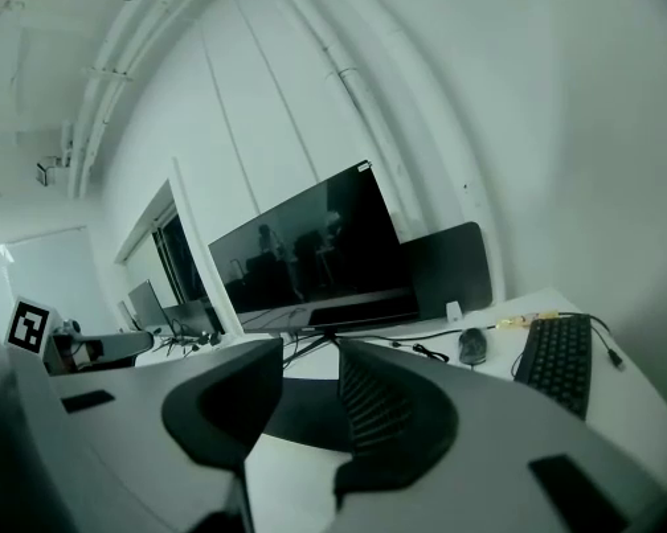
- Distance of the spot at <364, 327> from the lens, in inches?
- 20.2 in
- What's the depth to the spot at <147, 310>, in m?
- 1.011 m
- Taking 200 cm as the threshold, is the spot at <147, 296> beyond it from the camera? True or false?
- false
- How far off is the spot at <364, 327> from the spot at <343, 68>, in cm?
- 77.2 cm
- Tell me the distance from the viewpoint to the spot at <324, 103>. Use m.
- 0.571 m
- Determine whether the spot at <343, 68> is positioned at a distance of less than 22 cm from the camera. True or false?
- false
